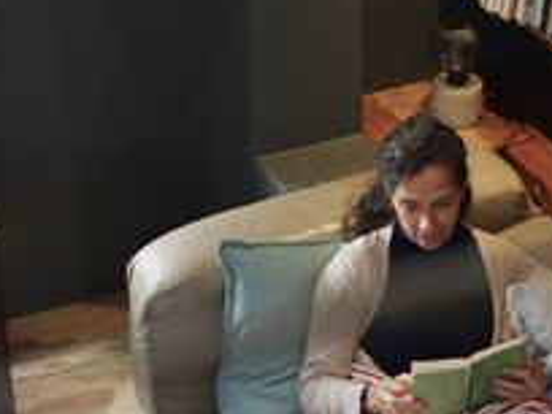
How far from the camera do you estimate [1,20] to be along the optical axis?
149 inches

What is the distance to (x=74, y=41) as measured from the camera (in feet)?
12.8

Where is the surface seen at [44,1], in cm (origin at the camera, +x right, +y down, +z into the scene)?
(-44, -40, 382)

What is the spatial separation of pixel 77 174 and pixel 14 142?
0.17m

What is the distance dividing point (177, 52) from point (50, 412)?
79 centimetres

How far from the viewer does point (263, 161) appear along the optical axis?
392 cm

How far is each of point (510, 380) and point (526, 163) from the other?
0.76 m

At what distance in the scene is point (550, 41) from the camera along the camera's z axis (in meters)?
3.80

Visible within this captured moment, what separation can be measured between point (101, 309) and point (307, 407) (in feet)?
2.81

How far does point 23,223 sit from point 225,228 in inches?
25.7

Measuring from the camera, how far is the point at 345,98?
3960 millimetres

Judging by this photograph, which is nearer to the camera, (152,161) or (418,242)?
(418,242)

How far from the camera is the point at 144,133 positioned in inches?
160

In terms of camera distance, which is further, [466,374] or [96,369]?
[96,369]

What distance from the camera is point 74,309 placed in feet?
13.5

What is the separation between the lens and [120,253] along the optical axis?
4.14m

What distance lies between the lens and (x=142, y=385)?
3522 mm

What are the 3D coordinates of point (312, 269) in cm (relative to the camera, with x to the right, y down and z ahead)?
(6, 11, 338)

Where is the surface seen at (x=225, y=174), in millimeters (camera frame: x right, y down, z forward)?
(-102, -67, 4071)

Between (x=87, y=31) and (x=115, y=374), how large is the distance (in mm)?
675
